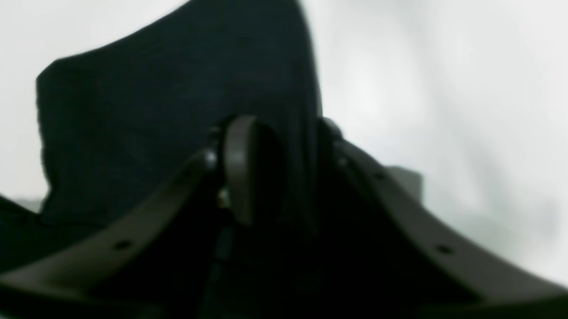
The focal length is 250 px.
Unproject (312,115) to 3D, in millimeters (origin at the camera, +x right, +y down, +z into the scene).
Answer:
(13, -19, 109)

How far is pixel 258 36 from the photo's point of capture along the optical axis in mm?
118

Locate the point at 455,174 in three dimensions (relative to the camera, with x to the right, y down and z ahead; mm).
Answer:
(71, 6, 104)

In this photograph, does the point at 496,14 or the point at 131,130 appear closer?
the point at 496,14

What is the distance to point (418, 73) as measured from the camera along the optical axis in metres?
0.106

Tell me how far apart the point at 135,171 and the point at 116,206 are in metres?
0.023

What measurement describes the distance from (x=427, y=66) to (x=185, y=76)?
0.114 meters

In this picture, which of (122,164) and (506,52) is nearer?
(506,52)

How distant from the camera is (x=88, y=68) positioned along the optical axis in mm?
140

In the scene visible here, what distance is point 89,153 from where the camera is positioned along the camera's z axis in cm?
14.0

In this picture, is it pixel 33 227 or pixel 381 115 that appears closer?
pixel 381 115

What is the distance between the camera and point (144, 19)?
5.38 inches

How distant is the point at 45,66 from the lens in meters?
0.160

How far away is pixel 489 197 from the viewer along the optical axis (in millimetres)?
101

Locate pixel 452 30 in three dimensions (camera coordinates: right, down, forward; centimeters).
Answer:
(6.9, -5.3, 10.2)

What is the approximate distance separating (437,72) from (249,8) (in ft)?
0.291

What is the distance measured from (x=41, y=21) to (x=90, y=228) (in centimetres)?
13.9

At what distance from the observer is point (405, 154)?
0.108 meters

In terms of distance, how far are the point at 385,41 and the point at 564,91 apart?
6.9 centimetres

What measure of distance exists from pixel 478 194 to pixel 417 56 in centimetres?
6.2

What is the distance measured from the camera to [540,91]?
0.314 ft
